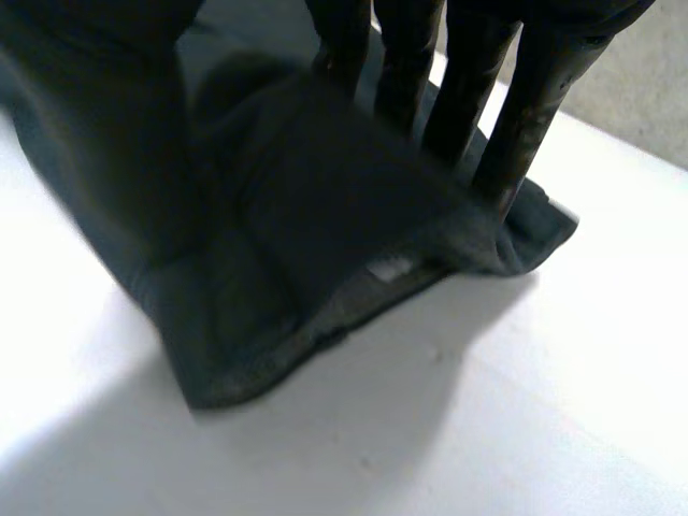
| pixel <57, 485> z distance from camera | 0.209 m |
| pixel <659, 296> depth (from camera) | 0.360 m |
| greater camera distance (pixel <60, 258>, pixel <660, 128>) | pixel <660, 128> |
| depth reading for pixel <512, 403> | 0.272 m |
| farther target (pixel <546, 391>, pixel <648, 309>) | pixel <648, 309> |
